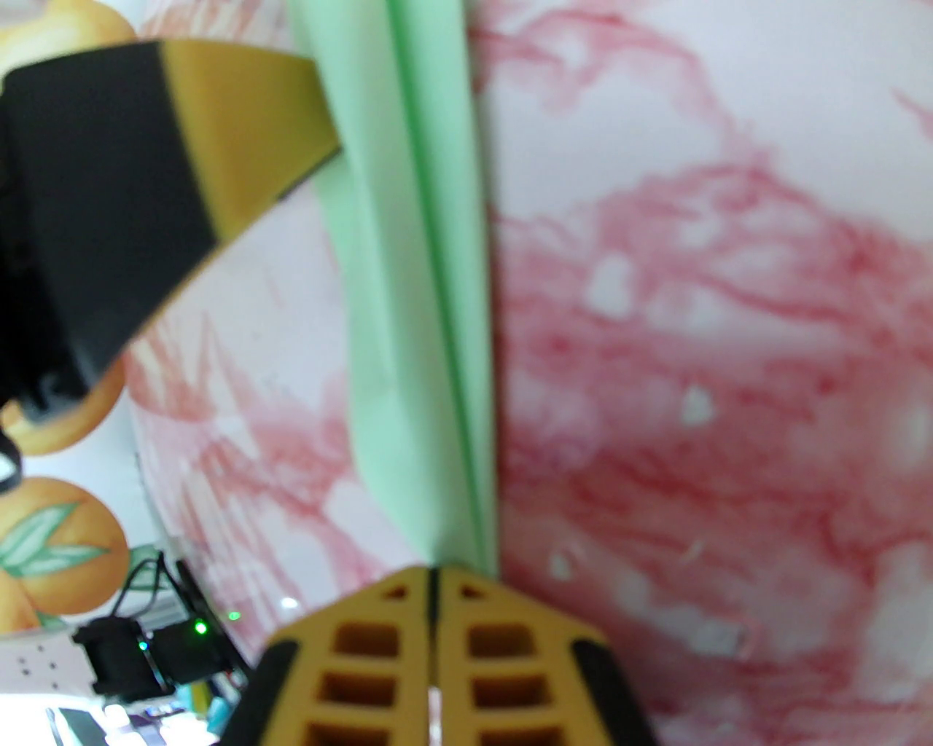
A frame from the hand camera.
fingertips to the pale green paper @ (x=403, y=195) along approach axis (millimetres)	21
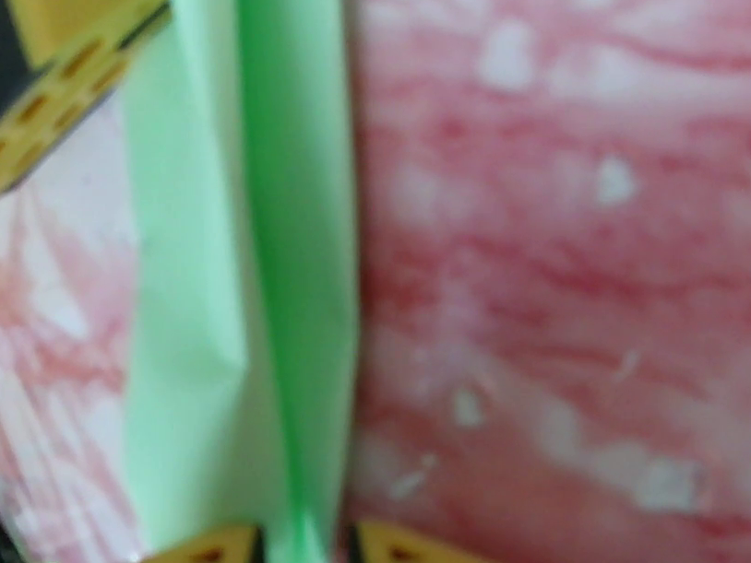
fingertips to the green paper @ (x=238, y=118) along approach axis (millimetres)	32
